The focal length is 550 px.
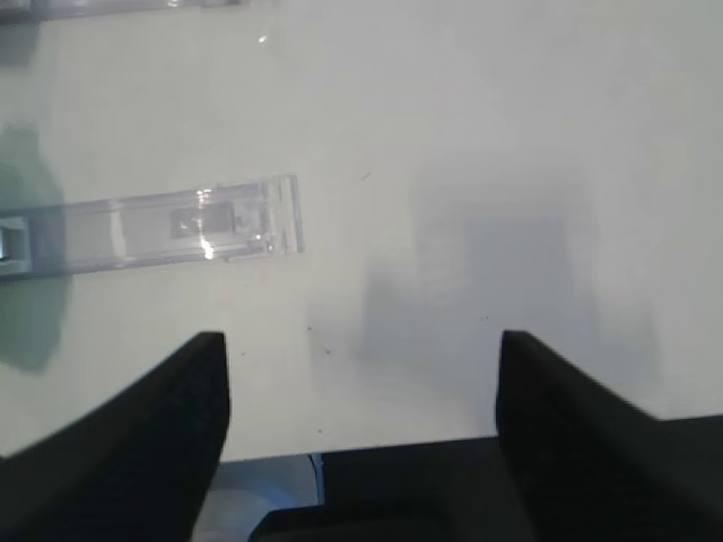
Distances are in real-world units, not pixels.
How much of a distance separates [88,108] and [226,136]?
0.221 feet

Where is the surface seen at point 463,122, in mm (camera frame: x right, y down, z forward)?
(49, -65, 274)

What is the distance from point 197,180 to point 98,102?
0.06m

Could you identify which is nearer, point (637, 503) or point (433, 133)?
point (637, 503)

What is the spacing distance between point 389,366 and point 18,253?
181 mm

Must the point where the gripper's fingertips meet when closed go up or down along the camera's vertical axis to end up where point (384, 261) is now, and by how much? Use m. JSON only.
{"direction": "up", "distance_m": 0.021}

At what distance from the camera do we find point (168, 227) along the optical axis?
270mm

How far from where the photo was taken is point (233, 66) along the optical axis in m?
0.27

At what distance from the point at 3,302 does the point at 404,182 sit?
0.20 m

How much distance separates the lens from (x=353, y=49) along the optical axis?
27.3 centimetres

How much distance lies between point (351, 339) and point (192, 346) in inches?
6.50

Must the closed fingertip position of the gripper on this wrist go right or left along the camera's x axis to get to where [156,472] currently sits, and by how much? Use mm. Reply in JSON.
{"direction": "left", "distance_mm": 31}

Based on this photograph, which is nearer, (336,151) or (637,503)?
(637,503)

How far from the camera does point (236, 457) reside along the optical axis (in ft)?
0.87

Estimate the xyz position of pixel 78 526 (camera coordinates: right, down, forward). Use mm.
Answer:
(-31, 30, 61)

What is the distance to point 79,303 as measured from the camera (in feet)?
0.88

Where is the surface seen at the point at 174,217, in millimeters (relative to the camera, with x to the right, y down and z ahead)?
(-93, -18, 270)

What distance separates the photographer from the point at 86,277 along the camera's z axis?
0.878ft

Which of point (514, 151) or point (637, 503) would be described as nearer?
point (637, 503)

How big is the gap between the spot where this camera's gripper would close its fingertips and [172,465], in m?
0.04

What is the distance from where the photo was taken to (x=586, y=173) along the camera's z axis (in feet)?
0.91

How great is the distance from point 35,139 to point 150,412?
23.9cm

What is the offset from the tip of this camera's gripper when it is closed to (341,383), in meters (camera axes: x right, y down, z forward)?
(-0.011, 0.038, 0.147)

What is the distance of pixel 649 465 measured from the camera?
0.225 ft

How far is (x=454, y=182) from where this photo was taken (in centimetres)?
27.4
